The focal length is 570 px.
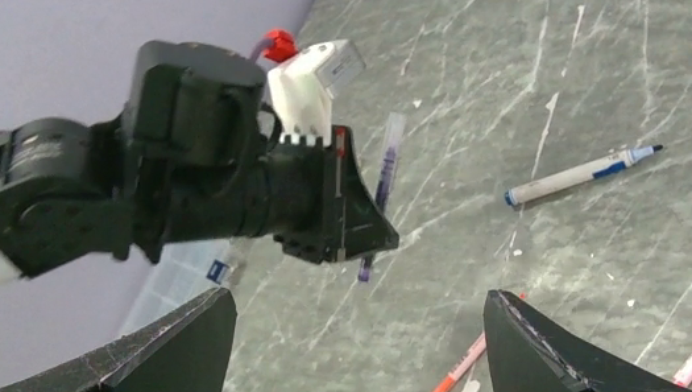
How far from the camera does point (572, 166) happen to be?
1.676 feet

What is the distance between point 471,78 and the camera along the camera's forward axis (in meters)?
0.656

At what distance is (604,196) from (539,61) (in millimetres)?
190

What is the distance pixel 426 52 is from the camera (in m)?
0.734

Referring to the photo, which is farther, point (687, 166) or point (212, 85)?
point (687, 166)

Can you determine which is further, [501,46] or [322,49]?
[501,46]

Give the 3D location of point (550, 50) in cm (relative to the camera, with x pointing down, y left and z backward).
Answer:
(-15.3, -21.6, -60.0)

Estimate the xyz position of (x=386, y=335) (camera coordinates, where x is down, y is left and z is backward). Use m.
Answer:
(0.137, -0.040, -0.550)

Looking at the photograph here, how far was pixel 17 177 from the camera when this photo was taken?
0.991 feet

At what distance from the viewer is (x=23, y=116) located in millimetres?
718

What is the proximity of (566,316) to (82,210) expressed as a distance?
14.01 inches

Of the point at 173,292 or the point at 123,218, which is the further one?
the point at 173,292

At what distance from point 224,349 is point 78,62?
28.36 inches

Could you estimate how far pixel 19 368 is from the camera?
716 millimetres

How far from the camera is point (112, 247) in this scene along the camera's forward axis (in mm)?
331

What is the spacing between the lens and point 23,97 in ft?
2.356

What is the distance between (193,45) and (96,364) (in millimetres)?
266

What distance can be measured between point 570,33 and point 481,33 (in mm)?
116

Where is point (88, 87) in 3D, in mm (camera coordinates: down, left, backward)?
(-139, 333, -773)

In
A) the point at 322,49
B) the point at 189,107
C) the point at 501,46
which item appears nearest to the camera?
the point at 189,107

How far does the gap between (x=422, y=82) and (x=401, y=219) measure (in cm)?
19.2

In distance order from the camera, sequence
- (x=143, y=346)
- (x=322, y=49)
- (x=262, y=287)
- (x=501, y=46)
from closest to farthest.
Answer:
(x=143, y=346) < (x=322, y=49) < (x=501, y=46) < (x=262, y=287)

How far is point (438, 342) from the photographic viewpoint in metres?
0.510
